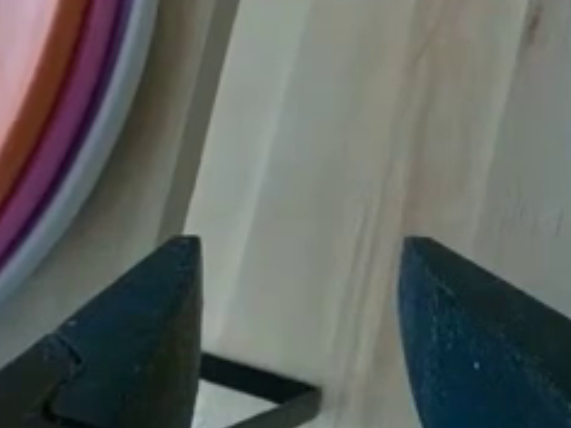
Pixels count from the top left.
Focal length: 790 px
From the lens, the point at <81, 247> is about 19.5 cm away.
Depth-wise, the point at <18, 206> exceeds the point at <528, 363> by 8.7 cm.
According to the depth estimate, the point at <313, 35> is 33.8 cm from the camera.
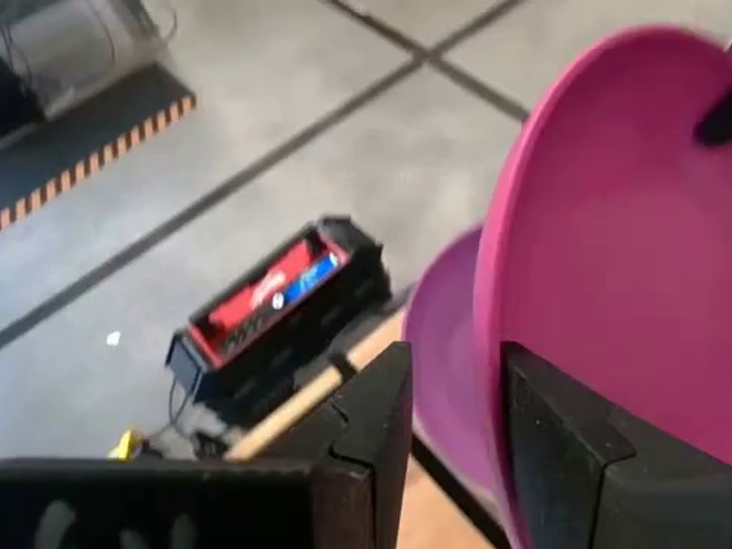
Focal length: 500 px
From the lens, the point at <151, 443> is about 144.0 cm away.
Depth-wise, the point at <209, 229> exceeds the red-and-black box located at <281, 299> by 71.3 cm.
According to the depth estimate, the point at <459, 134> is 186.3 cm from the camera.
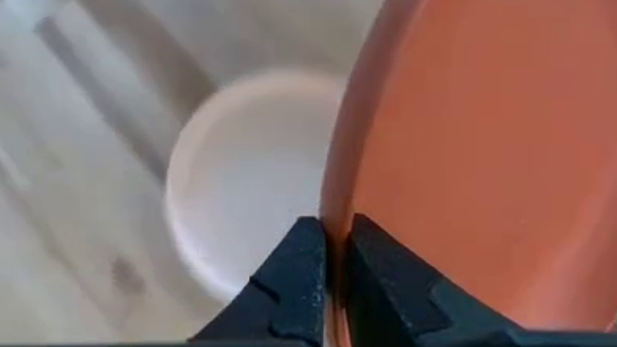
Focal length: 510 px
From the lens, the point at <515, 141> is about 15.7 cm away.
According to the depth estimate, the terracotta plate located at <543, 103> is 15.8 cm from the camera.
